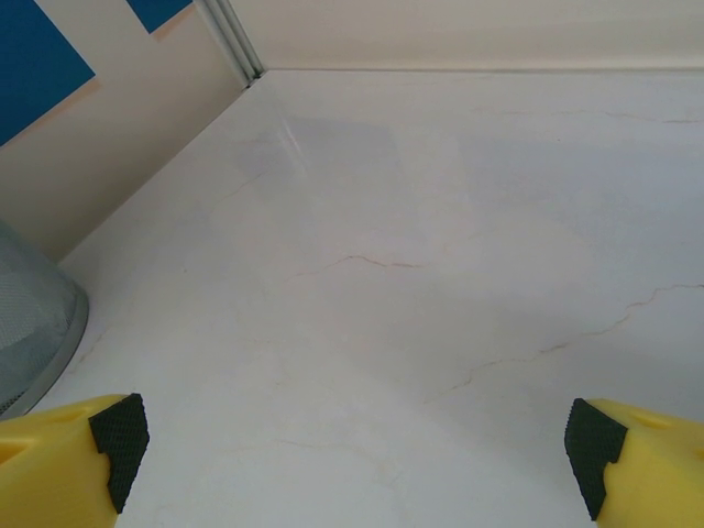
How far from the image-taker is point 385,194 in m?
0.433

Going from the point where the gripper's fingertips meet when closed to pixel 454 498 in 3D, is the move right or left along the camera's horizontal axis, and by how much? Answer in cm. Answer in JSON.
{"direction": "right", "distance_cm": 5.9}

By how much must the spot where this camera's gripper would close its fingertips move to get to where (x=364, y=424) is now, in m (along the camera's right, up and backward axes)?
(0.009, -0.074, -0.198)

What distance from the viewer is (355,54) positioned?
2.096 ft

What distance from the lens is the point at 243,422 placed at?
32.5cm

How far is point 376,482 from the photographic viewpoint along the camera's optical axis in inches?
10.45

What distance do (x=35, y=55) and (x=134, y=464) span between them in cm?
67.9

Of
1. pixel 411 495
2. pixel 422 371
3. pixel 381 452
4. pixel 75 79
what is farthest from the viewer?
pixel 75 79

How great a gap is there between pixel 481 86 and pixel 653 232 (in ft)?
0.884

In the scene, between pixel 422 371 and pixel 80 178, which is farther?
pixel 80 178

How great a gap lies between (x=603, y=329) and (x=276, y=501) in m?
0.238

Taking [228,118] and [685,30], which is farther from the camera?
[228,118]

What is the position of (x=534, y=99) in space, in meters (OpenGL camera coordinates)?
(0.191, 0.170, -0.444)

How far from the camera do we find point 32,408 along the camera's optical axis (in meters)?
0.420

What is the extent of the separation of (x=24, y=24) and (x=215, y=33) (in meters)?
0.276

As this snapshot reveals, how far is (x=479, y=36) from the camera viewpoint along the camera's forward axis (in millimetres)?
510

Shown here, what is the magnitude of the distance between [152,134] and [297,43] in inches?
11.03

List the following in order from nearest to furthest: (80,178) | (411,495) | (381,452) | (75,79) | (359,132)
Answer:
(411,495) < (381,452) < (359,132) < (75,79) < (80,178)

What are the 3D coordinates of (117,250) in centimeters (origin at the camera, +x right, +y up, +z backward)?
(-29.5, 1.8, -54.5)

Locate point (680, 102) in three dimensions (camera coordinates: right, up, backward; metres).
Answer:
(0.288, 0.140, -0.372)

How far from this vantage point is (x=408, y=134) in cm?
48.2

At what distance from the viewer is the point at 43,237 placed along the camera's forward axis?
2.054 ft

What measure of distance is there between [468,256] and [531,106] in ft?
0.662

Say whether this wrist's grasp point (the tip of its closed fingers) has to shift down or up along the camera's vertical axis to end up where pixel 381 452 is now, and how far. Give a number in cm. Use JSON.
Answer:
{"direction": "down", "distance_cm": 8.7}

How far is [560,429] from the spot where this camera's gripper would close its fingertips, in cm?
20.6

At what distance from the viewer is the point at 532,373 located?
0.897 ft
